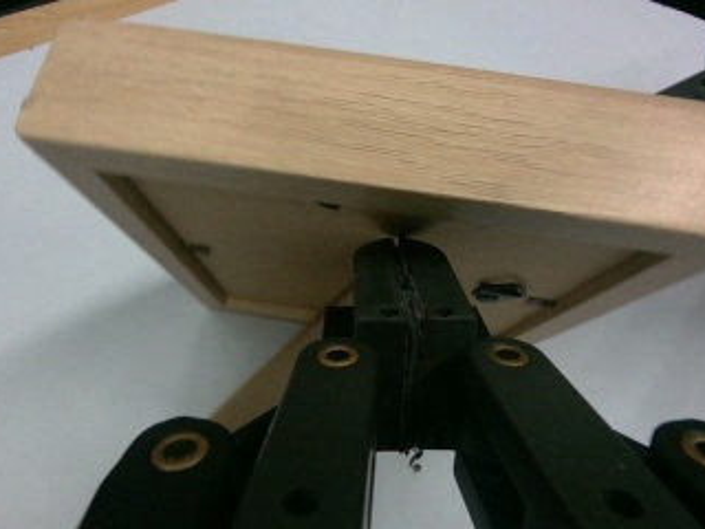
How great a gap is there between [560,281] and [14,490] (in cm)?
17.0

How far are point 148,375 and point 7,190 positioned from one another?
126 millimetres

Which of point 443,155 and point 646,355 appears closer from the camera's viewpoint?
point 443,155

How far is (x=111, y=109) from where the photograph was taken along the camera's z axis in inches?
3.11

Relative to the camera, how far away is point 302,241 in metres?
0.107

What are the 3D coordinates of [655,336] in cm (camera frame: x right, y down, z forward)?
(12.5, 3.0, 19.6)

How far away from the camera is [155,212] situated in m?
0.100

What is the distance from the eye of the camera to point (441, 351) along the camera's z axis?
0.240 feet

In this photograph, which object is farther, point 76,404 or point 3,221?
point 3,221

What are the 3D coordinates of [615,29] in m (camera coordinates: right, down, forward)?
(0.203, -0.181, 0.366)

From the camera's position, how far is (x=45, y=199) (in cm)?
22.0

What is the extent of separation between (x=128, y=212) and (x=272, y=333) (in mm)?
99

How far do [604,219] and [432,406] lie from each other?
0.130 feet

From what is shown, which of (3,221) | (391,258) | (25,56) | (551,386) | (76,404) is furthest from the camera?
(25,56)

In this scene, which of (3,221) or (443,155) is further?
(3,221)

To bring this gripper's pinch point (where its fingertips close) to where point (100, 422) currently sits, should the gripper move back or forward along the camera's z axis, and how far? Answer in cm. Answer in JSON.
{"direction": "forward", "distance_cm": 4.8}

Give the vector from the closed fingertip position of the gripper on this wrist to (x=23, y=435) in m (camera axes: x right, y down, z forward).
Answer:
(-0.118, 0.054, 0.044)

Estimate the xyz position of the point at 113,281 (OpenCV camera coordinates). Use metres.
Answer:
(-0.098, 0.007, 0.195)

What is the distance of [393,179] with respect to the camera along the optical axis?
0.073 meters

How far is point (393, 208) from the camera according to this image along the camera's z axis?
0.263ft

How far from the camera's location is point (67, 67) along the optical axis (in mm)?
78

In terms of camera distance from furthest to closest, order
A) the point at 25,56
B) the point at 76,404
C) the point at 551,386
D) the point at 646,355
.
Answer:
the point at 25,56 → the point at 646,355 → the point at 76,404 → the point at 551,386

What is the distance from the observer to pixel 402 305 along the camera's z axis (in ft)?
0.252

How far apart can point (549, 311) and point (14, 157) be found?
25.5 cm

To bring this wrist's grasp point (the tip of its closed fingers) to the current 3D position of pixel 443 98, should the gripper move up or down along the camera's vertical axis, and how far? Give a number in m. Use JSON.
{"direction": "up", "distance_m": 0.029}

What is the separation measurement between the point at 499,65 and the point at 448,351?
301 mm

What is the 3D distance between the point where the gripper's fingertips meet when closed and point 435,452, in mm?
81
